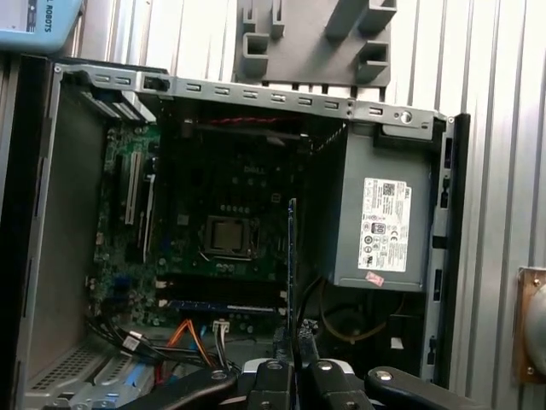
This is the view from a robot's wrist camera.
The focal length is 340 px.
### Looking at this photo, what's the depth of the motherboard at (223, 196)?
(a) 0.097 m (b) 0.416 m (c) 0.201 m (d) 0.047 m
(b) 0.416 m

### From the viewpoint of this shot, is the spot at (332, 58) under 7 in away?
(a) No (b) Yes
(a) No

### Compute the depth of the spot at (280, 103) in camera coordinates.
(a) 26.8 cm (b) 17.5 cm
(a) 26.8 cm

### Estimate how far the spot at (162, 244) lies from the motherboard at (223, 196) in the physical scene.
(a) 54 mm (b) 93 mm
(b) 93 mm

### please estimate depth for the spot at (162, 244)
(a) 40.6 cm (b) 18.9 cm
(a) 40.6 cm

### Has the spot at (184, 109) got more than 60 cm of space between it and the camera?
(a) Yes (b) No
(b) No

